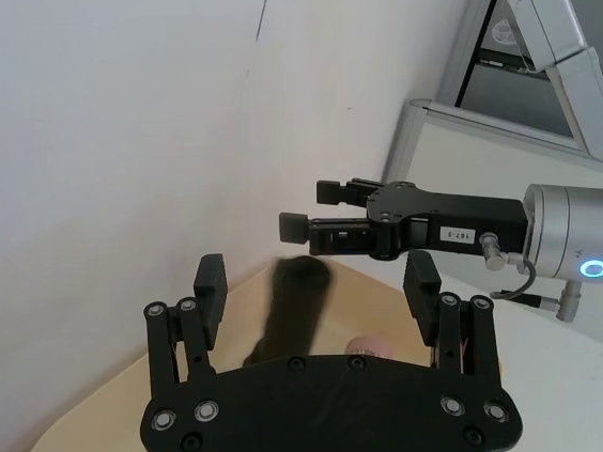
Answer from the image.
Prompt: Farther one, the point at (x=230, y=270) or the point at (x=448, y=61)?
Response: Farther: the point at (x=448, y=61)

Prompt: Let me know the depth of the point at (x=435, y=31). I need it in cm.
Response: Roughly 64.5 centimeters.

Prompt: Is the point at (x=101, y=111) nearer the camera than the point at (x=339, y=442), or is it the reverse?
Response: The point at (x=339, y=442) is in front.

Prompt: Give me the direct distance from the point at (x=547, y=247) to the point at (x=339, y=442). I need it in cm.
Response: They're about 17.9 centimeters apart.

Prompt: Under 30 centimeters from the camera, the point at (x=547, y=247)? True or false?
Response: True

